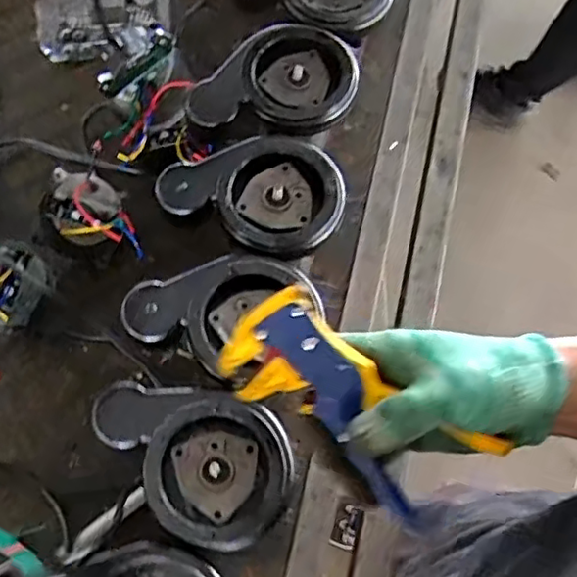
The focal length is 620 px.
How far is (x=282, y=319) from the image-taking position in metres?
0.364

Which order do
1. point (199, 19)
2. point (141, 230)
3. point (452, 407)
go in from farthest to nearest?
point (199, 19) → point (141, 230) → point (452, 407)

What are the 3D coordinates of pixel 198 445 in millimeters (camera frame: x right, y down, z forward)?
(-73, 126, 485)

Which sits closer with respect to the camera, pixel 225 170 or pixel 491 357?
pixel 491 357

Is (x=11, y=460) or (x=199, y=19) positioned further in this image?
(x=199, y=19)

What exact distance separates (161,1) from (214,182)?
41.0 centimetres

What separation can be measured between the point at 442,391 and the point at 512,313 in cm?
139.4

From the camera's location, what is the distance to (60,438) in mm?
641

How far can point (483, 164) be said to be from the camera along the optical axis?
174.7 cm

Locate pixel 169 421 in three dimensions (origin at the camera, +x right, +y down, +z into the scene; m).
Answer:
(-0.095, 0.107, 0.481)

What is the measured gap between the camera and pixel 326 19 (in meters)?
0.653

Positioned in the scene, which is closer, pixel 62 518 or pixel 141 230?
pixel 62 518

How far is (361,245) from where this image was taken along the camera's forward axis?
741 mm

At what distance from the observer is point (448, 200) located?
789 mm

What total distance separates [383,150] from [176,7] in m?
0.328

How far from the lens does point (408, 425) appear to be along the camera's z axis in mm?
340

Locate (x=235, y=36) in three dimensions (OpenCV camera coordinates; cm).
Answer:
(-7.1, -31.5, 80.2)

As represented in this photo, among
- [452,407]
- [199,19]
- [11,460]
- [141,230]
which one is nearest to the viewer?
[452,407]

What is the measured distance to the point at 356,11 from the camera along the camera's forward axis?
26.11 inches

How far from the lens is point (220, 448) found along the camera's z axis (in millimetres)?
486

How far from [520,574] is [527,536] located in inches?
1.64

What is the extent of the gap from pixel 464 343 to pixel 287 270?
0.202 metres

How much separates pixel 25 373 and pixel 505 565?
521 millimetres
